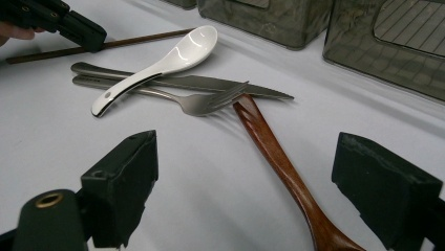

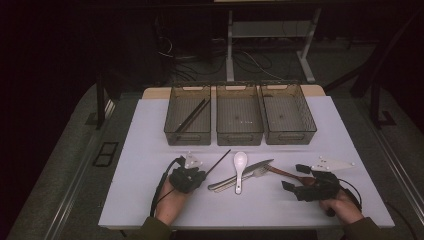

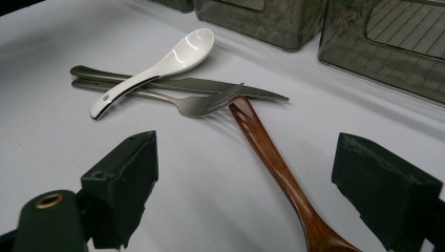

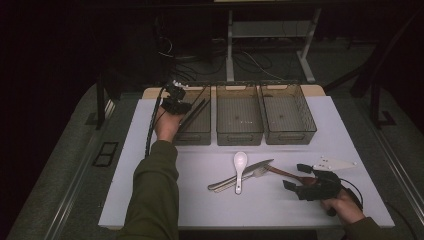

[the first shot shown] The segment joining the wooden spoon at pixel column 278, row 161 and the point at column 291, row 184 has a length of 16 mm.
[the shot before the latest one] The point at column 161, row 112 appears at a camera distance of 191 mm.
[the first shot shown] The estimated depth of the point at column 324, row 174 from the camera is 135 mm.
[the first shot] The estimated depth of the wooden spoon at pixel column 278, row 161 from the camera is 140 mm.
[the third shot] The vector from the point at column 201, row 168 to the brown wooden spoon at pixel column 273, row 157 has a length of 47 mm.
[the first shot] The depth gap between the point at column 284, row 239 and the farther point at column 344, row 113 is 46 mm.
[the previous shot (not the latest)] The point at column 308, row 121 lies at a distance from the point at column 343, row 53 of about 69 mm.
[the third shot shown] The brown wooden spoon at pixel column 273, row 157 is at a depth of 143 mm.
